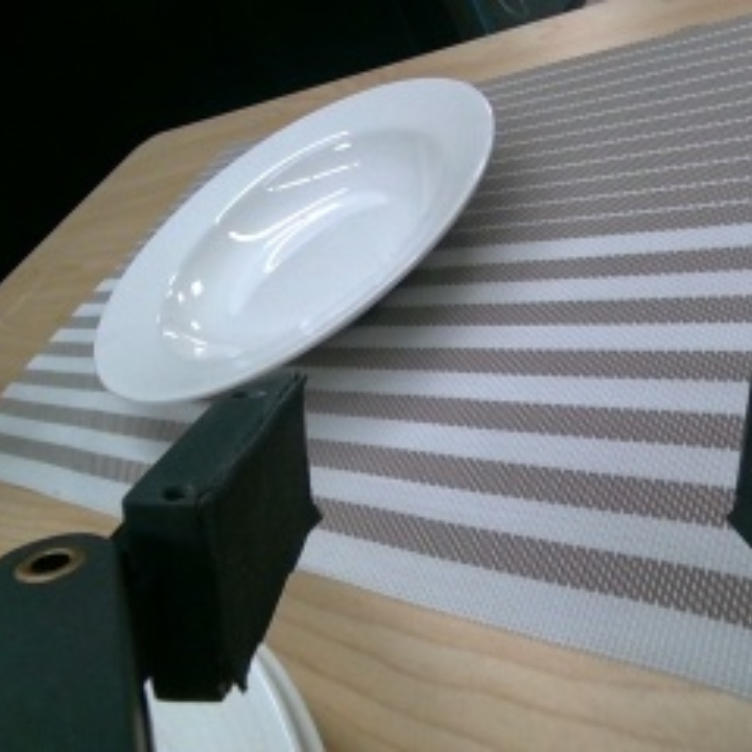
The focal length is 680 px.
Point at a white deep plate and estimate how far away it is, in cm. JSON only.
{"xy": [302, 233], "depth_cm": 36.1}
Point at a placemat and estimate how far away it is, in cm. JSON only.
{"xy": [527, 396], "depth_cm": 22.3}
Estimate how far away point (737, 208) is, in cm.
23.6
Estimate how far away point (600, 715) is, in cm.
15.3
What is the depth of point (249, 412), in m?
0.09
